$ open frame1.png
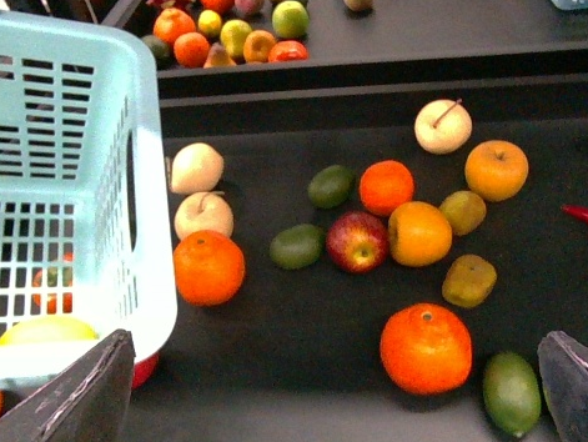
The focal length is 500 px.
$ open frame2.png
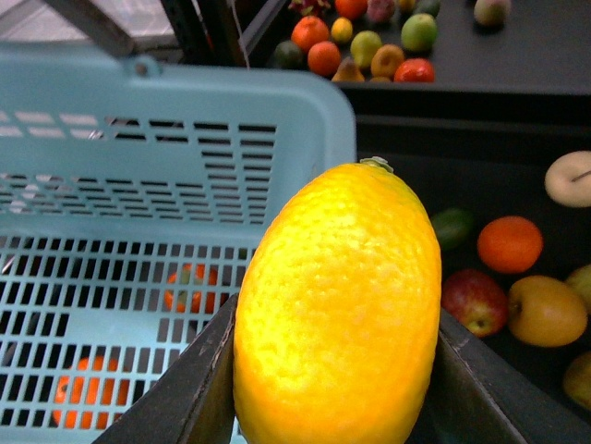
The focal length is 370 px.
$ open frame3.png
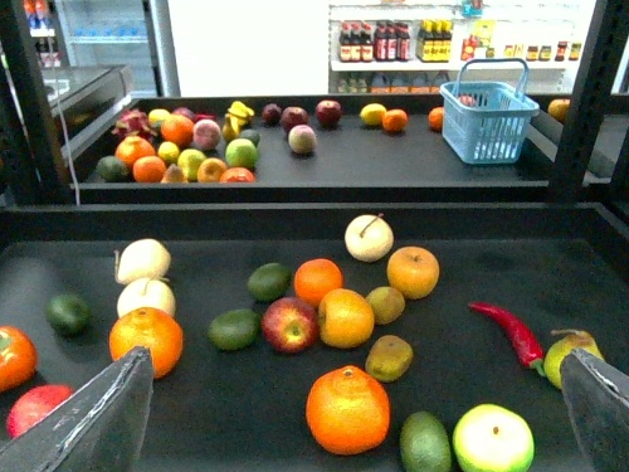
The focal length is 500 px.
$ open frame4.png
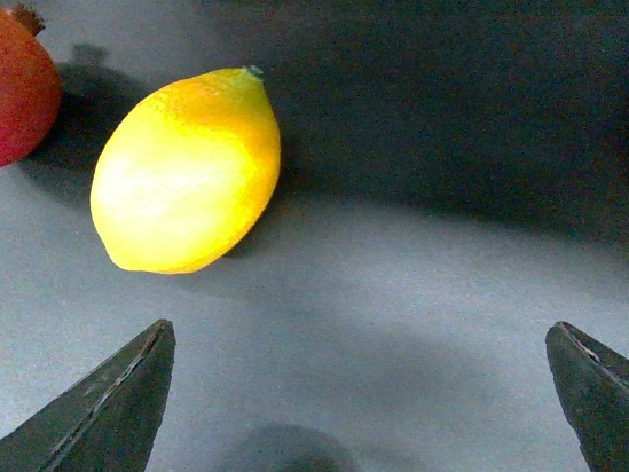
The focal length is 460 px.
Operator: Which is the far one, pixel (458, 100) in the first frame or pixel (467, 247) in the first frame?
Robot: Pixel (458, 100) in the first frame.
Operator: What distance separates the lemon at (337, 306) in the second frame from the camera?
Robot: It's about 7.1 centimeters away.
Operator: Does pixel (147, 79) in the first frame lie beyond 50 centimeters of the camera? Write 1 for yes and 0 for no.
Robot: 0
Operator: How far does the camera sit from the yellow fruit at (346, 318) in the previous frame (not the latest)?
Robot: It's about 69.4 centimeters away.
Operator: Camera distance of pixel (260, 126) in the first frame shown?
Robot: 89.0 centimeters.
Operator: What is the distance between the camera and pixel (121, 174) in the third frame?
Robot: The camera is 122.0 centimeters from pixel (121, 174) in the third frame.
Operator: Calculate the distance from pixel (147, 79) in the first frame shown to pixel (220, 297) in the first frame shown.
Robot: Close to 30.4 centimeters.
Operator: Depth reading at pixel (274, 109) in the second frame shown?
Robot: Depth: 22.1 centimeters.
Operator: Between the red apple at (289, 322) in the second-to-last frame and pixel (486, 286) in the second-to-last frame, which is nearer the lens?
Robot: the red apple at (289, 322) in the second-to-last frame
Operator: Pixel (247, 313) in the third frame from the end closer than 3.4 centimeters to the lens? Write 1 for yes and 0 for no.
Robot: 0
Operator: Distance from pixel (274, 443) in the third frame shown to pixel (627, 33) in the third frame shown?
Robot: It comes to 88.6 centimeters.
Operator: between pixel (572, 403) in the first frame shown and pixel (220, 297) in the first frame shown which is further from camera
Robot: That's pixel (220, 297) in the first frame shown.
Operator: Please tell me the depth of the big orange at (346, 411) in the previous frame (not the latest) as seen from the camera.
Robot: About 53.6 centimeters.
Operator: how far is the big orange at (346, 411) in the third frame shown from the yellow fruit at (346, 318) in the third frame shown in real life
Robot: They're about 17.5 centimeters apart.
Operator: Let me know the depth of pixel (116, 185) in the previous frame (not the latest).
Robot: Estimated at 105.6 centimeters.
